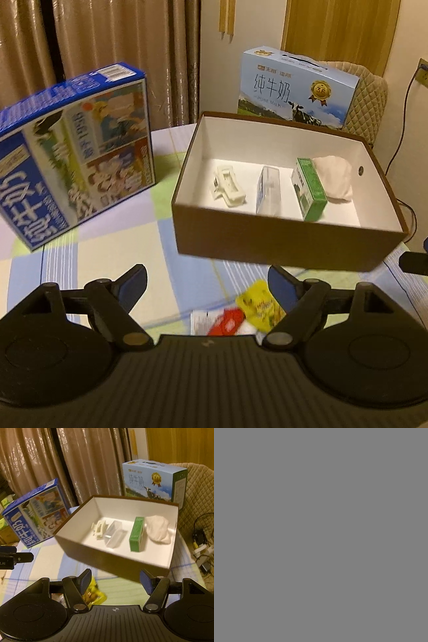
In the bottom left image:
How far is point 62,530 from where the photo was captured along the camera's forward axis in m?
0.40

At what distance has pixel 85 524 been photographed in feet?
1.62

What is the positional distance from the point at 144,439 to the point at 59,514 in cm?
57.6

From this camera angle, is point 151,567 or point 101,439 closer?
point 151,567

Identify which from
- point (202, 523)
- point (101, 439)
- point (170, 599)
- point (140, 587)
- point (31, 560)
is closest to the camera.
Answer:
point (31, 560)

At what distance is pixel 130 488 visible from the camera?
571 millimetres

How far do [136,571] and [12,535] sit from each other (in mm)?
1360

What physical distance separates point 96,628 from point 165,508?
16.19 inches

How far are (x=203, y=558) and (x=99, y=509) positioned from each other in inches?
24.27

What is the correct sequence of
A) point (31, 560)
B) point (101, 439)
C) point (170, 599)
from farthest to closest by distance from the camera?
1. point (101, 439)
2. point (170, 599)
3. point (31, 560)

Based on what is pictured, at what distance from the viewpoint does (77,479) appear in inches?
56.12

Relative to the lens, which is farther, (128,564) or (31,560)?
(128,564)

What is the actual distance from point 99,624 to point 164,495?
1.551 ft

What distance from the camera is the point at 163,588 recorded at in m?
0.07

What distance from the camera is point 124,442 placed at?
104.7 cm

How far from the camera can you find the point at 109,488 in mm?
1554

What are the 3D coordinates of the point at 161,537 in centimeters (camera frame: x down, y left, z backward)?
(0.5, -17.2, -36.7)

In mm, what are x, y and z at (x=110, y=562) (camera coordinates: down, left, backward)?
(69, -8, -297)

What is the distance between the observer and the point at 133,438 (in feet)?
2.32

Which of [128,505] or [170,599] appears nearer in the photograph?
[170,599]

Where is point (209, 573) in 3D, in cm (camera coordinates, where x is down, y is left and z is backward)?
(21.7, -60.2, -51.3)

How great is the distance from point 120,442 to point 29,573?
136.3cm

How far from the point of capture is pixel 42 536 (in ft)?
1.72
